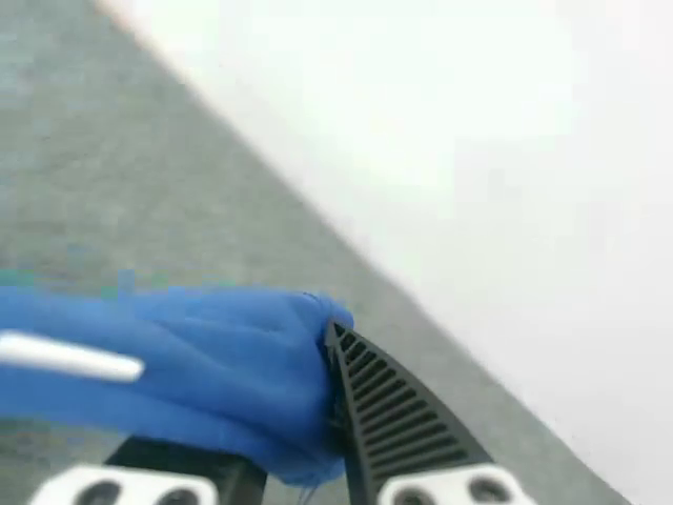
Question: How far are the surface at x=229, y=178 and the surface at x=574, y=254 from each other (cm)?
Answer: 29.2

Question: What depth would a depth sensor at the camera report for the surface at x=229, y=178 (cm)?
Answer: 41.5

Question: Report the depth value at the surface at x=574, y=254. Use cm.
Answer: 37.5

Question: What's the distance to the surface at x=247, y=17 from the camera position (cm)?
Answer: 36.5

